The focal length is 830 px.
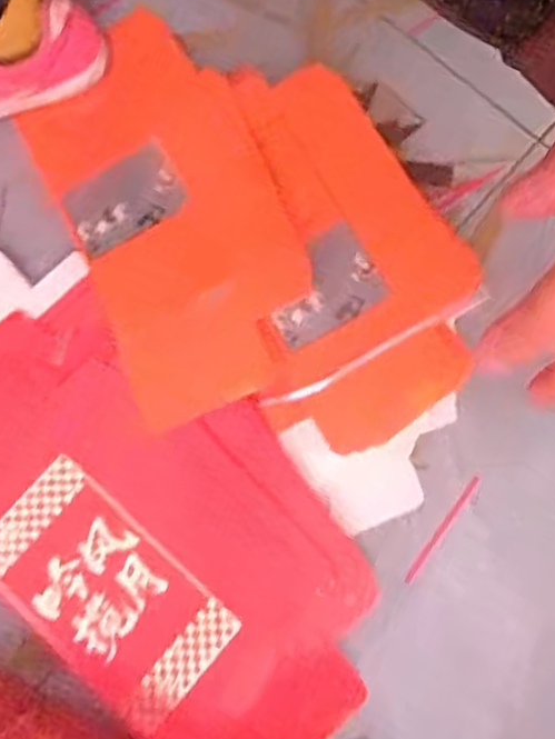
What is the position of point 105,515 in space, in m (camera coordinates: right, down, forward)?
(-0.111, 0.092, 0.544)

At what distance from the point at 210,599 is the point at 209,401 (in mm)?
123

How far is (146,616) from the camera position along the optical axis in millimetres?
536

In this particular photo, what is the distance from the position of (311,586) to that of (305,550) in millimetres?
22

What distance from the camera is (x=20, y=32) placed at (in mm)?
551

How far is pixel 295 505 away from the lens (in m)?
0.564

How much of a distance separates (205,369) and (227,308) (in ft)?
0.144

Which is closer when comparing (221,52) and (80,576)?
(80,576)

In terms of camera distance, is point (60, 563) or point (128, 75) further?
point (128, 75)

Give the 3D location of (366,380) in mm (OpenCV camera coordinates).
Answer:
(60, 7, 560)

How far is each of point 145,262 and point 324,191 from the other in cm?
13.7

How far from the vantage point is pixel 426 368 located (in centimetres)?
55.9

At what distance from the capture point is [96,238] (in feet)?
1.916

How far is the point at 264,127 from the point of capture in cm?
59.4

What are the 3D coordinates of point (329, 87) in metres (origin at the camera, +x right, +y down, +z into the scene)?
(0.040, -0.215, 0.612)

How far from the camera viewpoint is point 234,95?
0.611 metres

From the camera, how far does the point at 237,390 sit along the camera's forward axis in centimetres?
55.4

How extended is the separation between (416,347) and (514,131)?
0.190 metres

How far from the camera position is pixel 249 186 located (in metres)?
0.582

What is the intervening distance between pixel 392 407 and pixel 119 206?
0.791ft
